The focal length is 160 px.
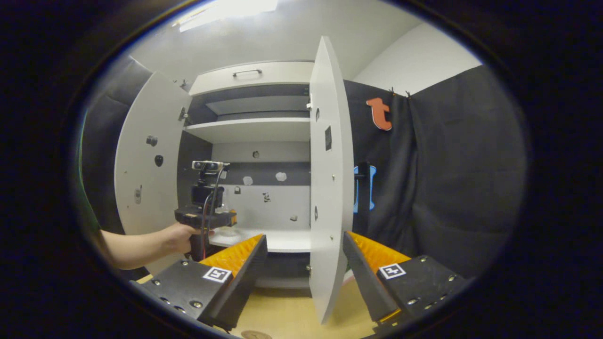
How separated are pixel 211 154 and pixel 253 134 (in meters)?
0.276

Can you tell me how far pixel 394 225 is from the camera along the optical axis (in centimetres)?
83.7

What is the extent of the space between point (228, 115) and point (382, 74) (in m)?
1.902

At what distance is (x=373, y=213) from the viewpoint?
32.59 inches

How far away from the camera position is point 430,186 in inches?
28.67

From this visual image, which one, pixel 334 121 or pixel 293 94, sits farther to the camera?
pixel 293 94

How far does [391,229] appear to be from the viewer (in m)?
0.837

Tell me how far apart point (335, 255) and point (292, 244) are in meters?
0.349

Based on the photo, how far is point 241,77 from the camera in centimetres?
43.3

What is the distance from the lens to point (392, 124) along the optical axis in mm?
860

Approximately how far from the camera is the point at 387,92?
90.1 centimetres

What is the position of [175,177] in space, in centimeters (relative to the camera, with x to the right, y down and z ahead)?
(-43.9, 1.8, 38.7)

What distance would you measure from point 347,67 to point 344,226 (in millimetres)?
2620

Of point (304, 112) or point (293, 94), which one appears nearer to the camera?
point (293, 94)

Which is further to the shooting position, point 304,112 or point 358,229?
point 358,229

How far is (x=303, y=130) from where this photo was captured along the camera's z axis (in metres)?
0.544

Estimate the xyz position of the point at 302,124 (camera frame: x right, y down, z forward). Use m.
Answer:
(0.001, -0.184, 0.479)
